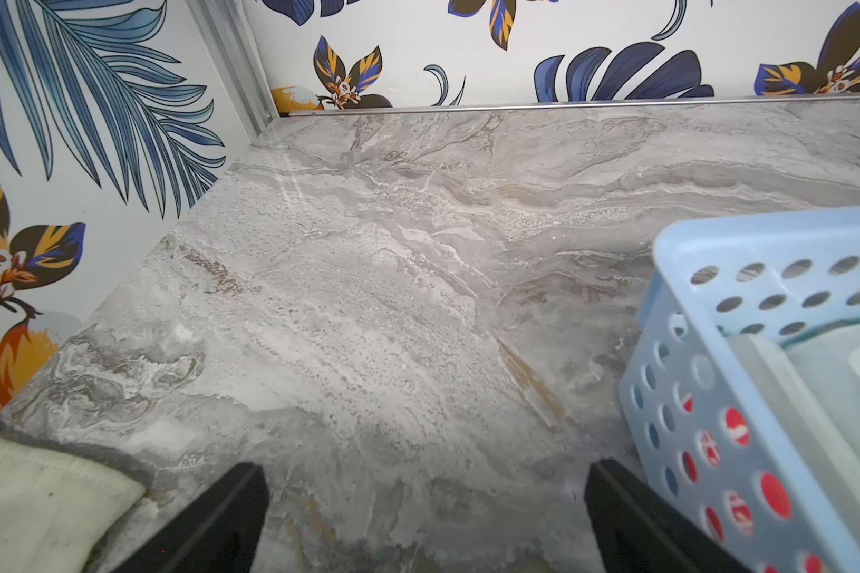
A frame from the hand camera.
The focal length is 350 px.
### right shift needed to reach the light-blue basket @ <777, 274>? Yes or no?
yes

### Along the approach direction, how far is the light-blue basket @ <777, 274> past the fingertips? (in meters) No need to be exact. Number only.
0.05

